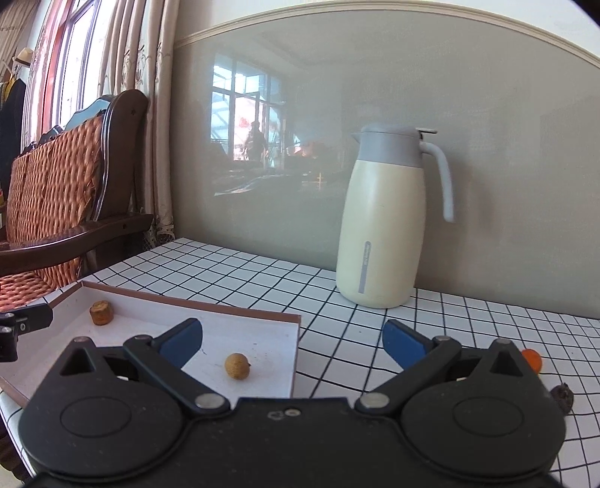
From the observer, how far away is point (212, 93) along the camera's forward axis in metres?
0.592

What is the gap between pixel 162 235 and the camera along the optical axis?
2.385 feet

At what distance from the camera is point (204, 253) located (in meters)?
0.615

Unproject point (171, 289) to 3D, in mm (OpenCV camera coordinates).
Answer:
(-209, 58, 447)

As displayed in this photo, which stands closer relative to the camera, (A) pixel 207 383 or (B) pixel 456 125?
(A) pixel 207 383

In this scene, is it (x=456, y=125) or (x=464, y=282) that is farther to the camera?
(x=464, y=282)

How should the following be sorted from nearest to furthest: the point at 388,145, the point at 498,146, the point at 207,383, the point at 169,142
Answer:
the point at 207,383 → the point at 388,145 → the point at 498,146 → the point at 169,142

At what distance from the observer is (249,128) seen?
58.2cm

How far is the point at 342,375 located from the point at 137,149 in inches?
29.06

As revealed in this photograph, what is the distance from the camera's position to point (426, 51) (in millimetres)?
380

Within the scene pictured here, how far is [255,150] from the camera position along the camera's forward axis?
0.592m

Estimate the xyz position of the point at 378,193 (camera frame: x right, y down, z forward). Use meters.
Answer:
(0.121, -0.087, 0.375)

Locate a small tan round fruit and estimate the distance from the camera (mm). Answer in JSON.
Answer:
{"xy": [237, 366], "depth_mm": 265}

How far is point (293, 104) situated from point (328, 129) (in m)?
0.095

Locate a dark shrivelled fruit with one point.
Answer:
(561, 399)

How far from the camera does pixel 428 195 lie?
46.7 cm

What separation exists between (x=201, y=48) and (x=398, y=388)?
0.811 m

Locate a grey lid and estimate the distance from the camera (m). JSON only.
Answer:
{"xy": [389, 146], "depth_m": 0.355}

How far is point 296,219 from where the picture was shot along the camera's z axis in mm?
598

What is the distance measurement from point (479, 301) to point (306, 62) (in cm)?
58.7
